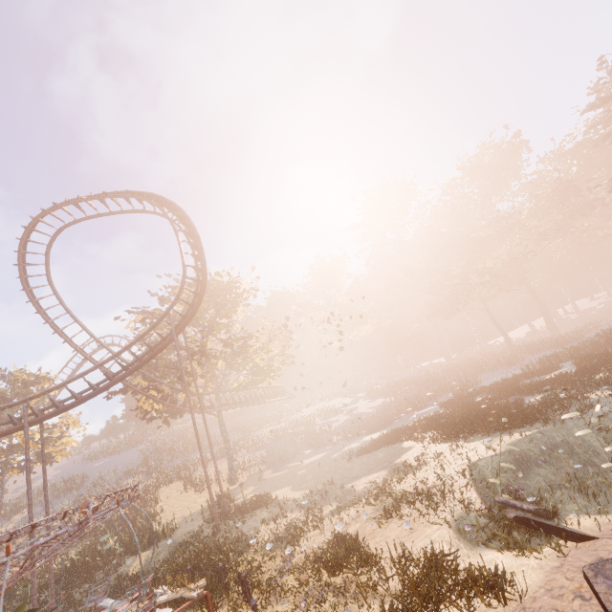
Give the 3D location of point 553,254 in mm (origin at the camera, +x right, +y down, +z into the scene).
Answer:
(52508, -10867, 65000)

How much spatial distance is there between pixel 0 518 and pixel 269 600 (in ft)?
155

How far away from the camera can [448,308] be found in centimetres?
5281

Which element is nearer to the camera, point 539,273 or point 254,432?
point 254,432

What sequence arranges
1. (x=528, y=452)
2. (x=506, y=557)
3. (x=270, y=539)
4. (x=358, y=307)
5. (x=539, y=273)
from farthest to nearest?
(x=539, y=273)
(x=358, y=307)
(x=270, y=539)
(x=528, y=452)
(x=506, y=557)

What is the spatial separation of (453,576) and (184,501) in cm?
2628

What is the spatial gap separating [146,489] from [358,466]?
25.0 meters

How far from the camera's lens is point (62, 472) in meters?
49.8

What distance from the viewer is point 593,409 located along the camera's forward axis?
35.1ft

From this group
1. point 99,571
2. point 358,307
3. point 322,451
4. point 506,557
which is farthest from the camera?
point 358,307

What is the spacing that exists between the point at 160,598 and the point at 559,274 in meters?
82.4

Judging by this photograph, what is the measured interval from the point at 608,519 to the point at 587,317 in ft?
231

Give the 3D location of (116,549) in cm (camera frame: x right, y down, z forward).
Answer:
(-1044, 1338, 1683)

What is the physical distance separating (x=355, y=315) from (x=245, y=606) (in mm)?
48281

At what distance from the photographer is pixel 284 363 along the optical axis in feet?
103

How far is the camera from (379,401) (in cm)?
4250

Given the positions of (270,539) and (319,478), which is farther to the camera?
(319,478)

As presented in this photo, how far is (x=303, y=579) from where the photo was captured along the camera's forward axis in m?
8.71

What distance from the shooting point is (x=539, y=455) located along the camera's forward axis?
32.2 feet

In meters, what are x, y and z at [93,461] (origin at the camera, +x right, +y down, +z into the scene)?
(-36.87, 26.93, 53.03)

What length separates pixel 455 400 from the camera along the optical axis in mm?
26062

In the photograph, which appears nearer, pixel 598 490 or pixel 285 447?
pixel 598 490

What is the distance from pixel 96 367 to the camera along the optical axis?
16.8 meters
